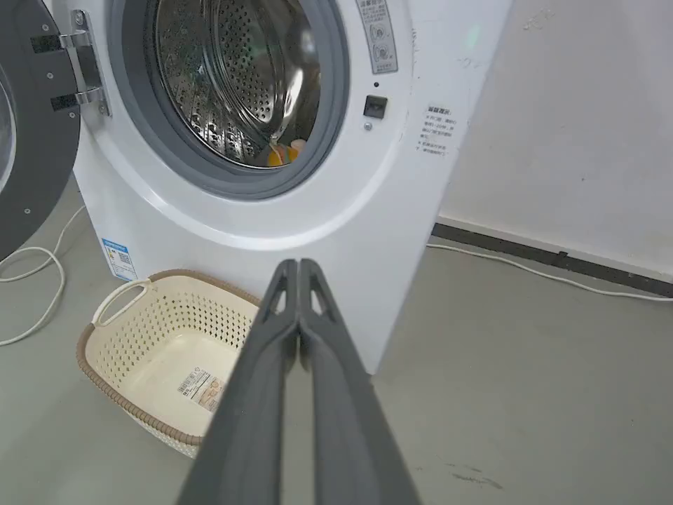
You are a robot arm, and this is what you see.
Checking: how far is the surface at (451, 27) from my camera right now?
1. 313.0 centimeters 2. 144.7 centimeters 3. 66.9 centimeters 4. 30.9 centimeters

4

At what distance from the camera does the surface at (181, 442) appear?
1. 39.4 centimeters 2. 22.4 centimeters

1

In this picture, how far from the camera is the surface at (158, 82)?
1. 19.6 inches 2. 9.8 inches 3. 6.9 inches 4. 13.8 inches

1

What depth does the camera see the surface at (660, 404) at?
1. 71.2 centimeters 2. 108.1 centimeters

1

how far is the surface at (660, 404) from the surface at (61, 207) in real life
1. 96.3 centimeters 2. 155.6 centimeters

2

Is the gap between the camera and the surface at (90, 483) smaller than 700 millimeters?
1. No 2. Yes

2

